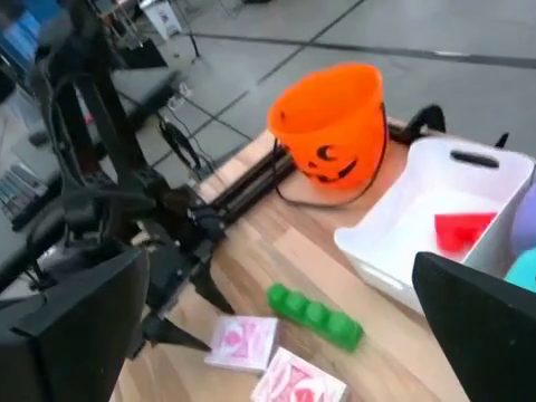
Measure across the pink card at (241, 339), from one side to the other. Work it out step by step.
Physical span: about 6.5 cm
Edge pixels: (237, 368), (245, 316)
Apparent span = sqrt((245 - 237)^2 + (368 - 316)^2) = 53 px
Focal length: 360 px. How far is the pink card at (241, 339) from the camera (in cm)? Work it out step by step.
Depth = focal length * physical span / apparent span = 360 * 6.5 / 53 = 44.2 cm
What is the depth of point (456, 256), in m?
0.421
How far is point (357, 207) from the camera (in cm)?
55.5
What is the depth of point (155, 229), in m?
0.583
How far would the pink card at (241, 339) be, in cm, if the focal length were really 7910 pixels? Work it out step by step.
Depth = focal length * physical span / apparent span = 7910 * 6.5 / 53 = 970.1 cm
